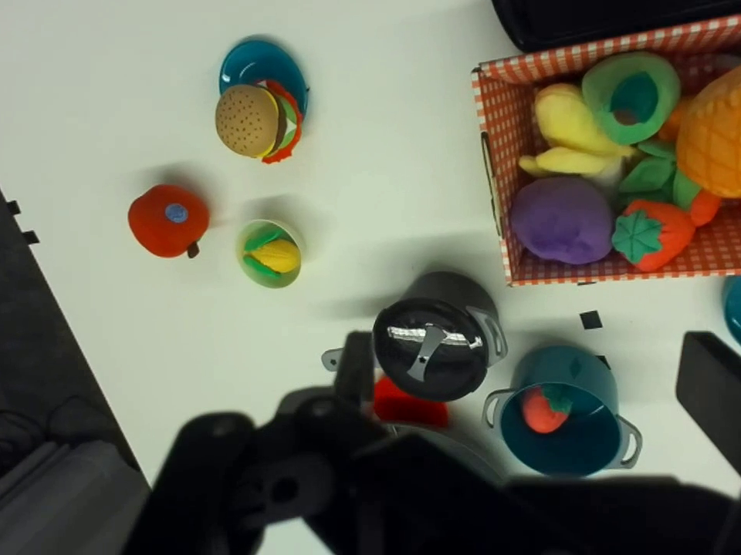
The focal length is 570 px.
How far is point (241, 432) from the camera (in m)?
0.107
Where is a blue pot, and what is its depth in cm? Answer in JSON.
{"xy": [584, 448], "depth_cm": 55.8}
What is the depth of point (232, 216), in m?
0.640
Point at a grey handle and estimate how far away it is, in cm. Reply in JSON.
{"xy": [629, 430], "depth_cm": 51.7}
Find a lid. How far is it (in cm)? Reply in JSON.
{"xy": [430, 349], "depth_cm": 52.3}
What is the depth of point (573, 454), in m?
0.559
